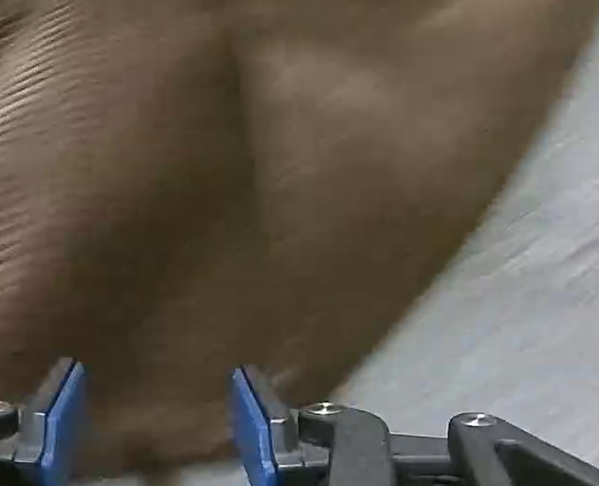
### distance from pixel (329, 428) to pixel (542, 295)? Report lengths in inches. Round it.
6

### Give an estimate of the distance between pixel (272, 472) and pixel (566, 212). Report lengths in inches. Round it.
7

### Taking pixel (329, 428) as the reference, how far behind it is pixel (591, 327) in depth? Report lengths in inches. Round it.
4

### Figure out whether pixel (272, 472) or pixel (542, 295) is nearer the camera.
pixel (272, 472)

### Which one's further back, pixel (570, 479) or pixel (566, 212)?
pixel (566, 212)

### Estimate the camera's range to pixel (385, 475). Report lengths in inches. Round it.
3

